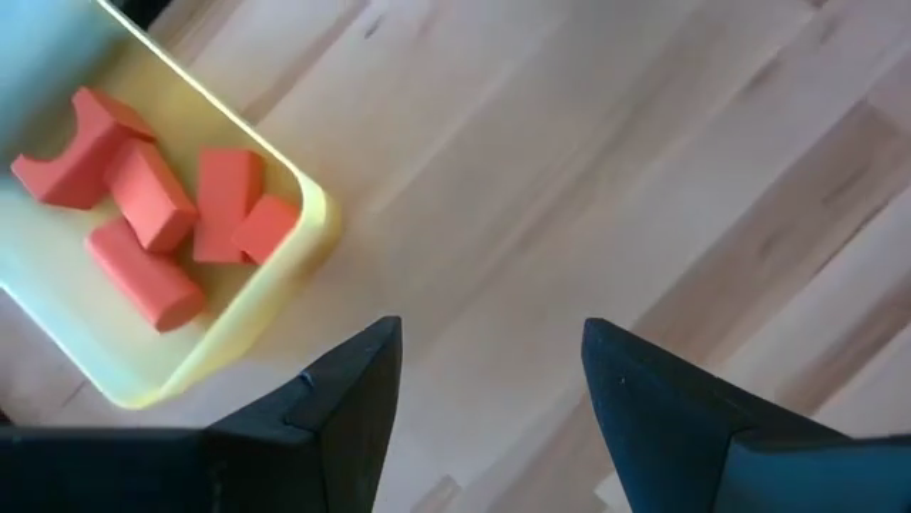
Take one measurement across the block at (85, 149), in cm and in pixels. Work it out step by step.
True size ≈ 6.6 cm
Opposite edges: (39, 200), (125, 106)
Size in pixels = sqrt((125 - 39)^2 + (200 - 106)^2) = 127 px
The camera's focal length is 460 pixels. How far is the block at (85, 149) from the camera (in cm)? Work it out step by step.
Depth = focal length * true size / size in pixels = 460 * 6.6 / 127 = 23.9 cm
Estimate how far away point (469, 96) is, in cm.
24.7
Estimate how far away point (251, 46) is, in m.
0.27
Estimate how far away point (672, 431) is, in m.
0.07
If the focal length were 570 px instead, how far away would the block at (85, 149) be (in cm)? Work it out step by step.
Depth = focal length * true size / size in pixels = 570 * 6.6 / 127 = 29.6 cm
